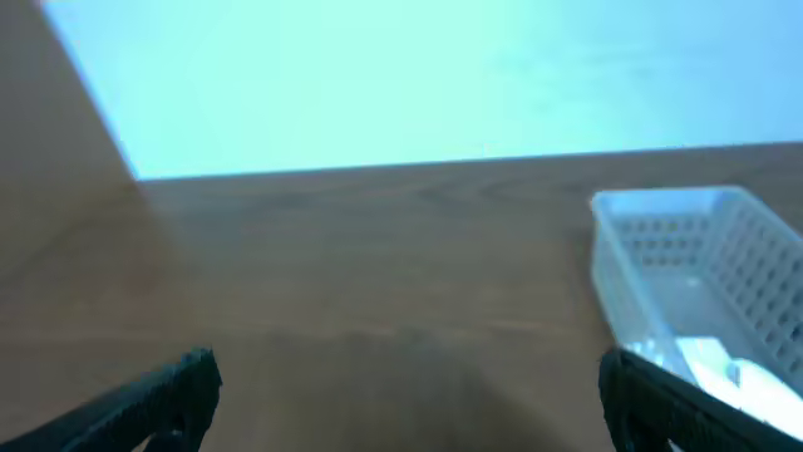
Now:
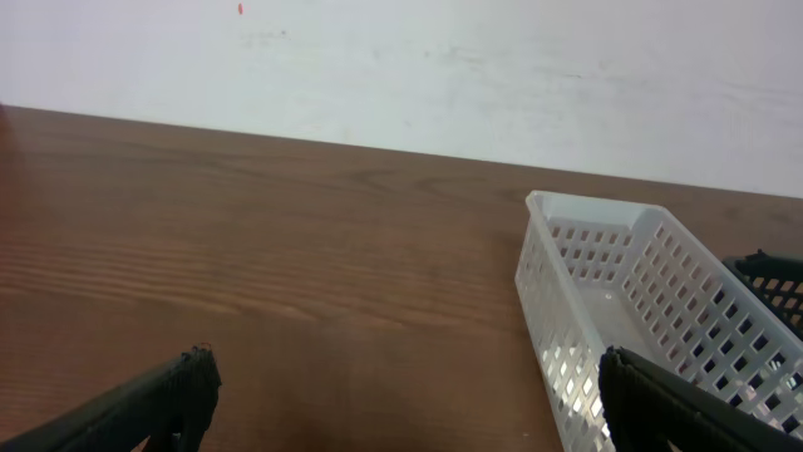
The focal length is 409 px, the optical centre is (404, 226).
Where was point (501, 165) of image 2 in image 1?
[567, 158]
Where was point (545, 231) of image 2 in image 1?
[612, 231]
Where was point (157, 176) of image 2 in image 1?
[261, 221]
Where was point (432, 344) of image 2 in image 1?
[517, 347]
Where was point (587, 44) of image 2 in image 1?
[641, 25]
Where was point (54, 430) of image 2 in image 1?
on the gripper
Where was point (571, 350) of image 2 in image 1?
[648, 343]
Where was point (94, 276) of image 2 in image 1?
[231, 315]
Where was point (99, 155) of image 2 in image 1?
[214, 209]
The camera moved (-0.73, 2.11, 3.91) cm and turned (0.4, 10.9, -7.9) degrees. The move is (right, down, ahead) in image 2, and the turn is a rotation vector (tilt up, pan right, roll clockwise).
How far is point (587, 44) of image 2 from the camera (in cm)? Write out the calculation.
Match in image 1: (641, 25)
Lens distortion: small
Corrected for the turn = (641, 25) rotated by (-0.4, -10.9, 7.9) degrees = (568, 72)
Parallax in y = 72 − 44 = 28 px
Pixels from centre = 72 − 226 = -154 px
Depth = (focal length × move down − pixels from centre × move ahead) / parallax = (409 × 2.11 − (-154) × 3.91) / 28 = (862.99 − (-602.14)) / 28 = 1465.13 / 28 = 52.3 cm
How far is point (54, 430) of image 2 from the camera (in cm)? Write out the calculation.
Match in image 1: it moves with the camera, so can't triangulate
Estimated depth ≈ 5.8 cm
